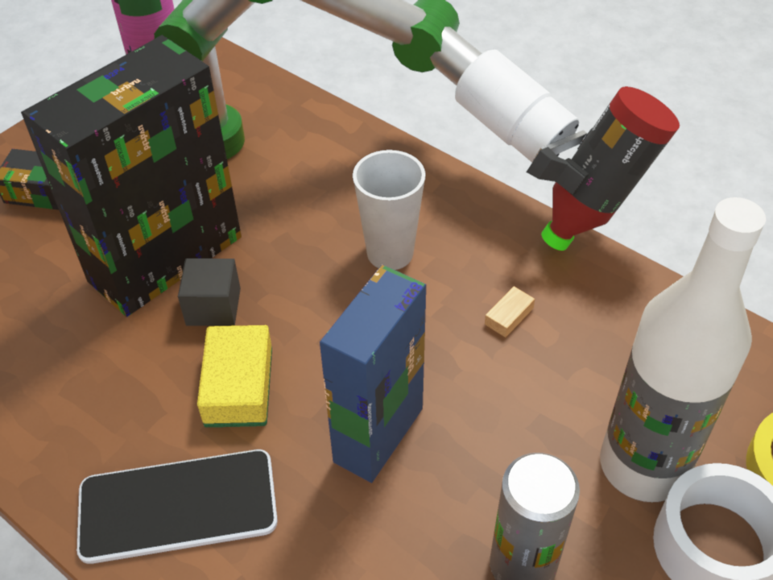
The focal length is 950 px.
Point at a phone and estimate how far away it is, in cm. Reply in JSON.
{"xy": [175, 506], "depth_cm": 78.5}
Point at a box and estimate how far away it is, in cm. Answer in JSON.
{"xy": [138, 170], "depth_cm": 82.8}
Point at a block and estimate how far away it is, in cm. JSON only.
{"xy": [509, 312], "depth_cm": 90.3}
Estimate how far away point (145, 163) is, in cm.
83.0
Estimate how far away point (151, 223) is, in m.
0.877
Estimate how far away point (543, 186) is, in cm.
230.5
